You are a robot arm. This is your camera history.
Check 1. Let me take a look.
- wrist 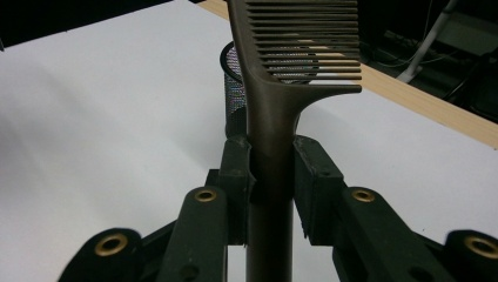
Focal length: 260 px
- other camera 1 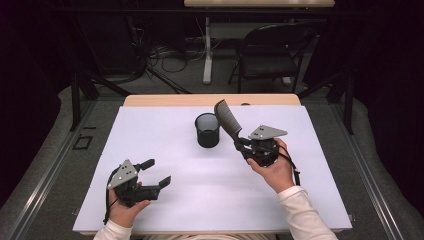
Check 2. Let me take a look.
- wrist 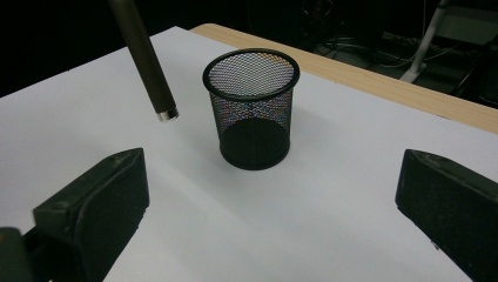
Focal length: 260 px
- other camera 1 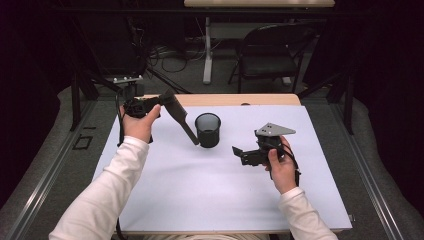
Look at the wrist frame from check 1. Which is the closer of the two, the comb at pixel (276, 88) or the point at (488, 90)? the comb at pixel (276, 88)
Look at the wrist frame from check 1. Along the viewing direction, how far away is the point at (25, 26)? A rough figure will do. about 63 cm
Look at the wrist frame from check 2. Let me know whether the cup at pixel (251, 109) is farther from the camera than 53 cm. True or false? false
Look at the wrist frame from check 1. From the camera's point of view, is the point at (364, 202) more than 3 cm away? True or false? true
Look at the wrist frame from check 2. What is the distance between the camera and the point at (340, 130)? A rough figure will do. about 32 cm
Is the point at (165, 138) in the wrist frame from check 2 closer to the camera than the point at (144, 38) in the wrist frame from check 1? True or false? true
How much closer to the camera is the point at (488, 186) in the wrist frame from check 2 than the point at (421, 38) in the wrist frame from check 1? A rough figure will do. 155 cm
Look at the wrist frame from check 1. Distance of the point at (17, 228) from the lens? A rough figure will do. about 22 cm
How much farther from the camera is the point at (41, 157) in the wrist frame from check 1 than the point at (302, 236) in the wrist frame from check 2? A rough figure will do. 4 cm
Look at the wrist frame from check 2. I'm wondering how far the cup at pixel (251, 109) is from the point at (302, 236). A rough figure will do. about 12 cm
